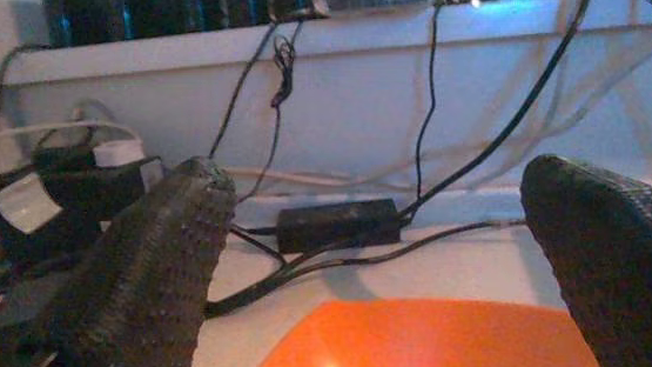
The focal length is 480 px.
[request] Determine the length of the black power brick @ 369,222. Give it in centimetres.
[reply] 13.1 cm
